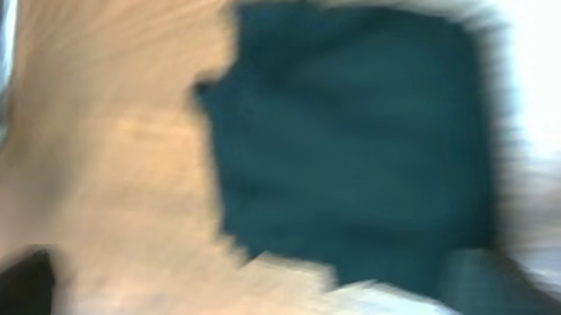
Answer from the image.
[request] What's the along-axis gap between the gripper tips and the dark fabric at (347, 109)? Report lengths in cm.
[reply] 18.5 centimetres
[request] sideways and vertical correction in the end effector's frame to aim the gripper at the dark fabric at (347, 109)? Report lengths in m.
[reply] Right: 0.055 metres / down: 0.051 metres
